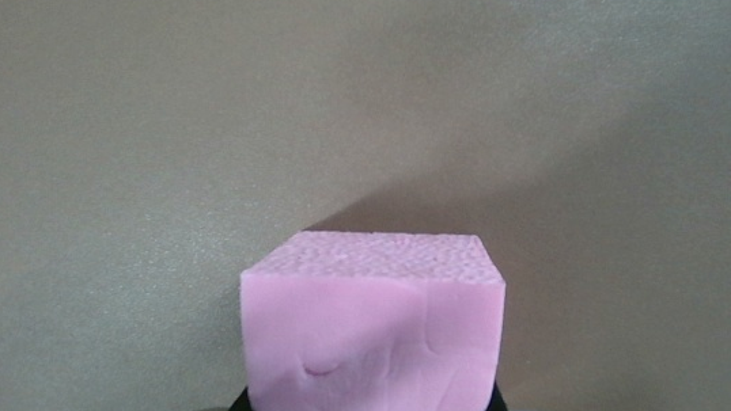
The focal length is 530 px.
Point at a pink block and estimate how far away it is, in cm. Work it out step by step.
Position in the image: (372, 328)
Endpoints: (249, 377), (493, 377)
Apparent size = 493 - 249 = 244 px
True size ~ 5.6 cm
Distance = focal length * true size / apparent size = 530 * 5.6 / 244 = 12.2 cm
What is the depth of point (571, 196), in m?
0.175
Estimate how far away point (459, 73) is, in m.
0.172
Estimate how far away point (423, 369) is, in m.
0.120
